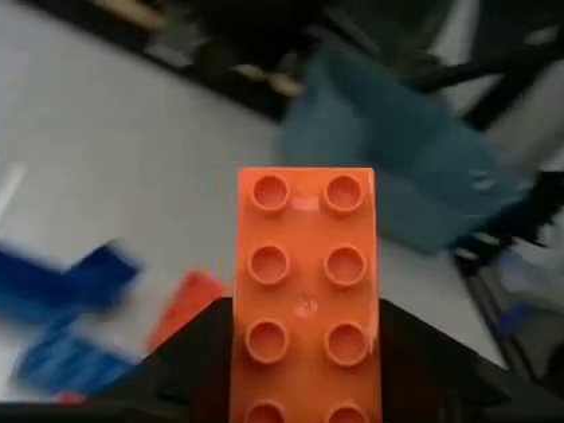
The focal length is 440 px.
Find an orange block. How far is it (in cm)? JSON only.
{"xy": [304, 414], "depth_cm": 8.6}
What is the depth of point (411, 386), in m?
0.076
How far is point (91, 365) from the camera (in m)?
0.232
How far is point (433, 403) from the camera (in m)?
0.068
